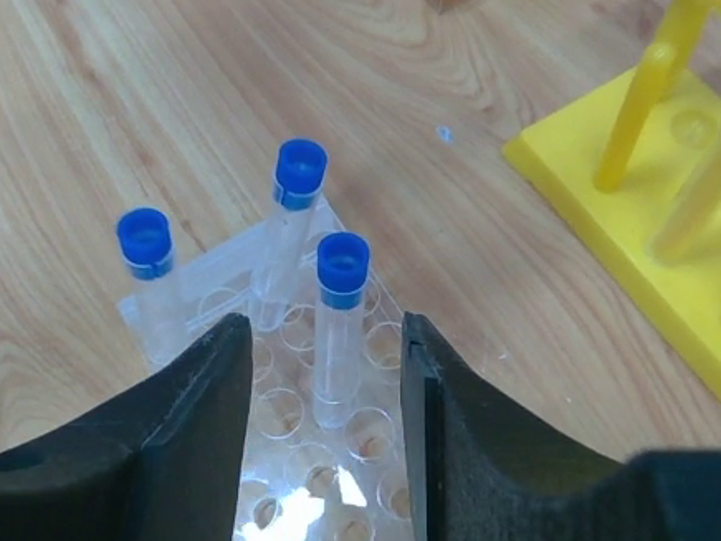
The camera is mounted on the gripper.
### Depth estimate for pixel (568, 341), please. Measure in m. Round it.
0.24

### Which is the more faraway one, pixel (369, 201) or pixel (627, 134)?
pixel (369, 201)

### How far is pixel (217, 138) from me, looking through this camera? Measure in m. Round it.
0.29

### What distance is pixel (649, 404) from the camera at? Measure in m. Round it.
0.23

